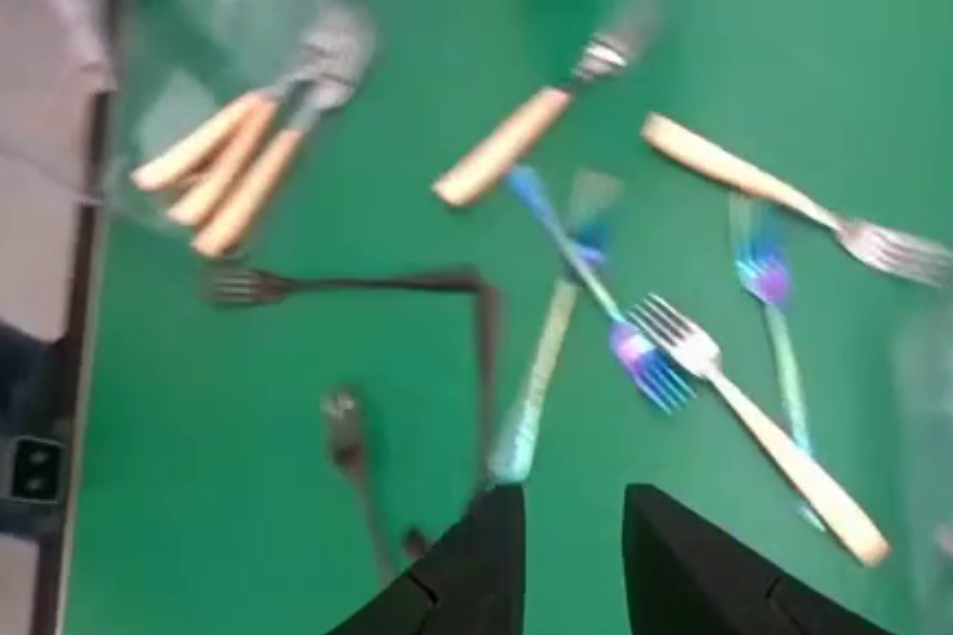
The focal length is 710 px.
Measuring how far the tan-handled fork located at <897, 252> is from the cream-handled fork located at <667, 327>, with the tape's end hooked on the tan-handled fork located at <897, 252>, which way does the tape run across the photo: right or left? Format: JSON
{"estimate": "left"}
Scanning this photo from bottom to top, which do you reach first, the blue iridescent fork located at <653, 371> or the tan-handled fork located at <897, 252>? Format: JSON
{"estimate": "the blue iridescent fork"}
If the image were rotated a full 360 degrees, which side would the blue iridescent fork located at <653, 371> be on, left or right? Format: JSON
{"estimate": "right"}
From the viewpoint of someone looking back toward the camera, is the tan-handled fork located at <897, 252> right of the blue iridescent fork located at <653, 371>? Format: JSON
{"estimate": "no"}
